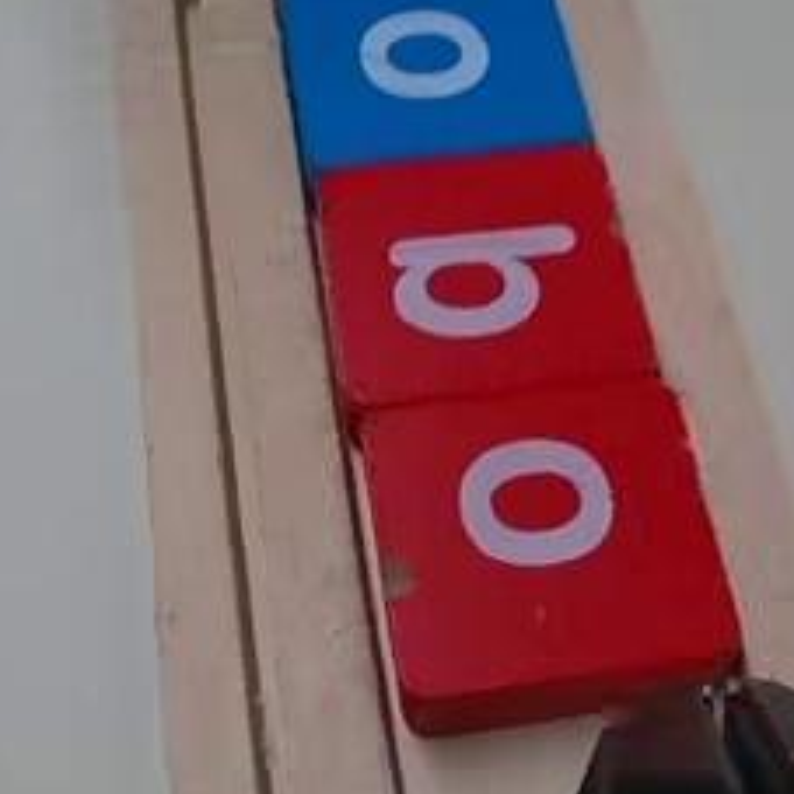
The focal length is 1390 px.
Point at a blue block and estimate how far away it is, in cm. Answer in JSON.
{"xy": [417, 57], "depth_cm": 15.5}
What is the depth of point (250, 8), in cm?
16.3
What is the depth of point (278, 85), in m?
0.158
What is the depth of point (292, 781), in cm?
12.3
